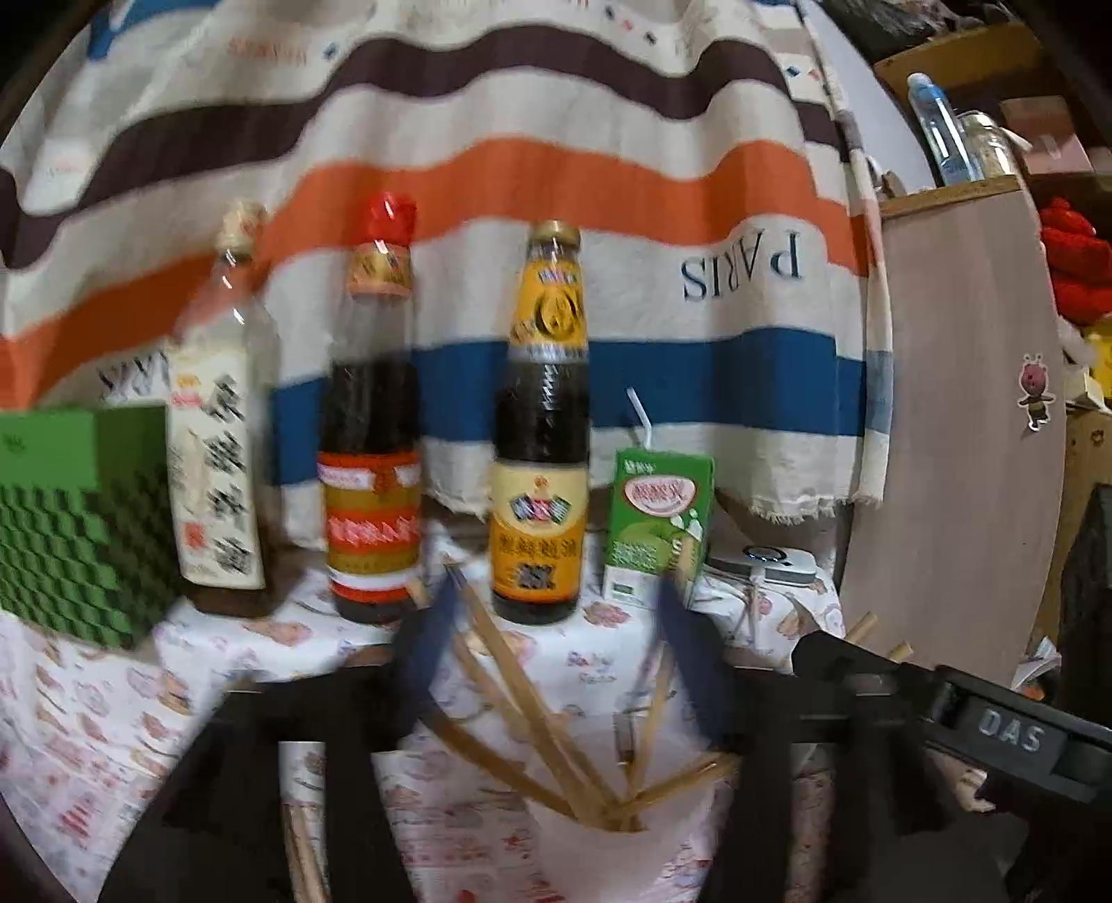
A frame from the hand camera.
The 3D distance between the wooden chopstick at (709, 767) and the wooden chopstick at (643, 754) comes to 0.046 meters.
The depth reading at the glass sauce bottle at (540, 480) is 0.237 meters.
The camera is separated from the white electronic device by 0.316 meters.
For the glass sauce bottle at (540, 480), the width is 0.055 meters.
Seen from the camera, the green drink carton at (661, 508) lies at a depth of 0.271 meters.
